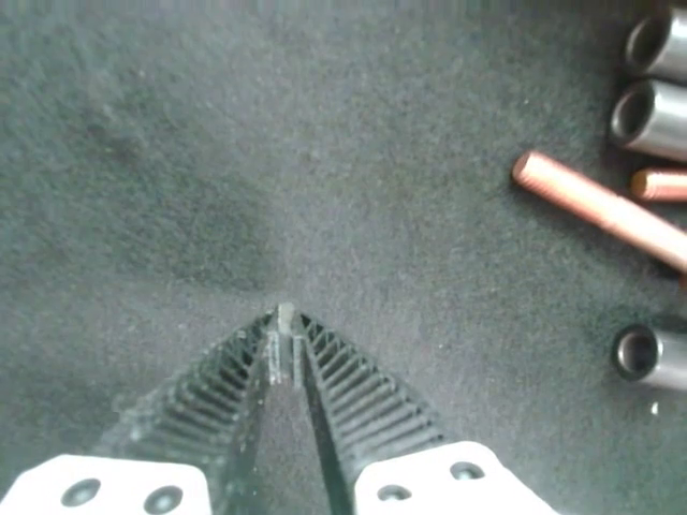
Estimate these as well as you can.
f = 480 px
In this picture, how far from the camera is point 551,23 (centimetres)? Just the number.
16

Compute the depth of point 528,206 in camera coordinates. Use centimetres. Just the number.
17

Does the camera see point 116,136 at a greater distance than point 560,446? Reply YES or NO.
NO

10 cm — is point 212,54 closer than that to the camera? Reply YES or NO.
NO

What depth does the camera see point 240,118 at (centimetres)? Just the number.
16

Quick one: depth of point 235,174 (centimetres)? Just the number.
16

